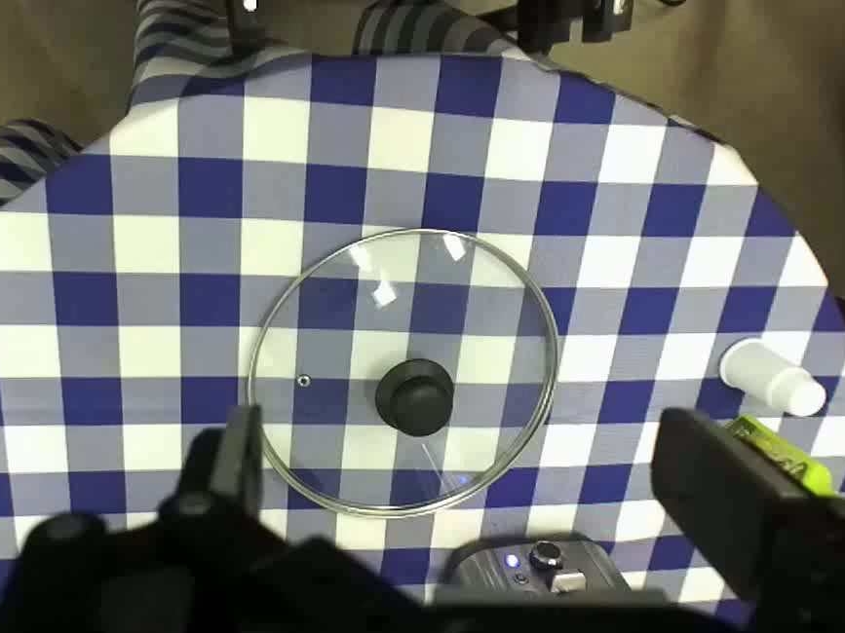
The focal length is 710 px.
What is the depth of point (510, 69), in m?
0.49
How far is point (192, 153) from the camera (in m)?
0.49
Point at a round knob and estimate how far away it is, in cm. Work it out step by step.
Location: (417, 386)
Opposite edges: (375, 397), (452, 397)
Apparent span = 452 - 375 = 77 px
Real span: about 5.9 cm
Distance from the camera = focal length * real span / apparent span = 710 * 5.9 / 77 = 54.4 cm
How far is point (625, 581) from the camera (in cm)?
62.1
